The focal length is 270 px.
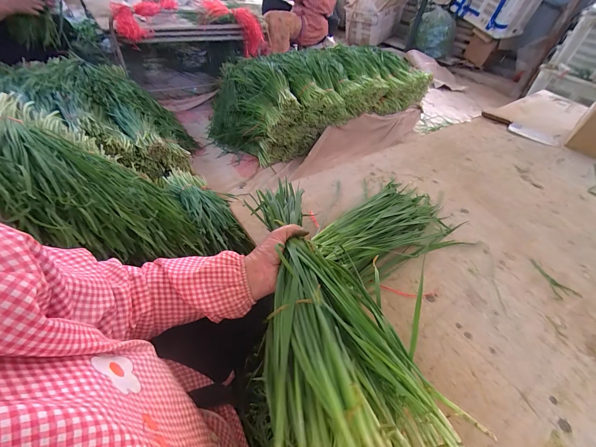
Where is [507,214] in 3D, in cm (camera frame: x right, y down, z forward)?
(55.9, -2.4, 72.1)

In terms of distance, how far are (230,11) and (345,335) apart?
172.8 centimetres

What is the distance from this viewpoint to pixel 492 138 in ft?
3.315

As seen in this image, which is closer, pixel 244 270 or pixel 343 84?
pixel 244 270

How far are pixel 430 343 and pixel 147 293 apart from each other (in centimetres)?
44.6

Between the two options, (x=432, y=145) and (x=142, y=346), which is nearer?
(x=142, y=346)

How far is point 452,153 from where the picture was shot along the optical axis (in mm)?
909

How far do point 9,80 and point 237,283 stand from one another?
1.372 metres

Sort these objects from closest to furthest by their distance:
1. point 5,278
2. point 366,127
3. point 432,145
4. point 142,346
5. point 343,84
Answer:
point 5,278 < point 142,346 < point 432,145 < point 343,84 < point 366,127

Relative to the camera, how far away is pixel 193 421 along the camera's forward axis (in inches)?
10.57

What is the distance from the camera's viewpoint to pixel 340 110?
1.338 meters

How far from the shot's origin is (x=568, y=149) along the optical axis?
101.6cm

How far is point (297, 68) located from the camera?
1.314m

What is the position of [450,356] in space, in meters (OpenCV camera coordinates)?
(0.255, 0.222, 0.453)

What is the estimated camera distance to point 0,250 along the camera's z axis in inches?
5.94

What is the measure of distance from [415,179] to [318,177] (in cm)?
28.8

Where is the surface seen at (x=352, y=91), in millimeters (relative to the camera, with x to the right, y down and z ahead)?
(266, -646, 1328)

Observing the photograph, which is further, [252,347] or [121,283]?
[252,347]

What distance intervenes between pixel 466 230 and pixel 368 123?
40.45 inches

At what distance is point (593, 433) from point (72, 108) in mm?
1514

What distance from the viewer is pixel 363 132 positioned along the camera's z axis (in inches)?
60.67

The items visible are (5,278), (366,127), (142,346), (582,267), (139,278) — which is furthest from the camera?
(366,127)

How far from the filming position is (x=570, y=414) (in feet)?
1.331
